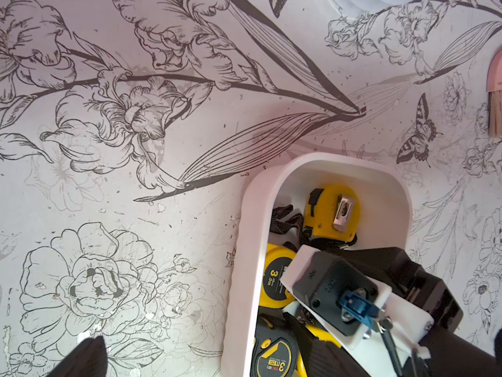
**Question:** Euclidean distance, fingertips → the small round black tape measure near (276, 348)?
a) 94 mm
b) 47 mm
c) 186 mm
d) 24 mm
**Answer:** c) 186 mm

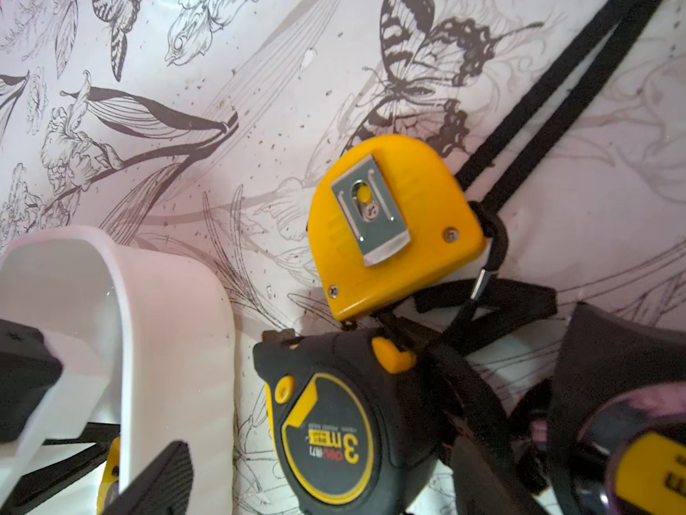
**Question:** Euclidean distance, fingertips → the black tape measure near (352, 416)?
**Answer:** 20 mm

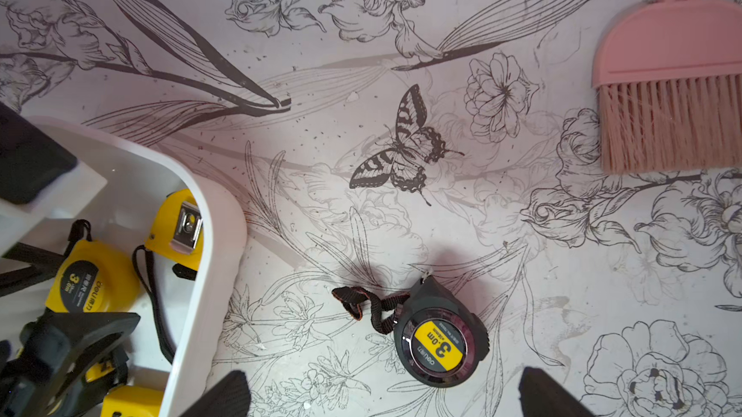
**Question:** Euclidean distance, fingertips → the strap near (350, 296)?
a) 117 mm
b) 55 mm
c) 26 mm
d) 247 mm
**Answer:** a) 117 mm

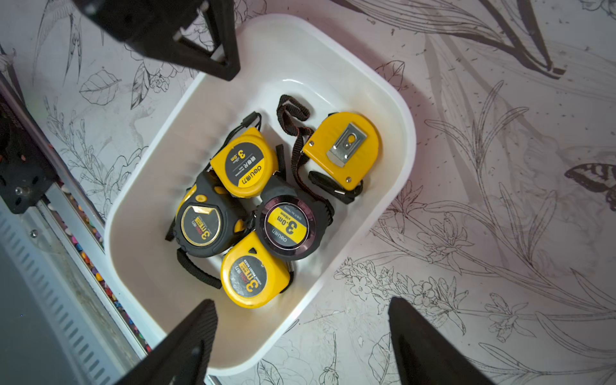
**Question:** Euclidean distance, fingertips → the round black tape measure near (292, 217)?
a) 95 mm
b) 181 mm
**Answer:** a) 95 mm

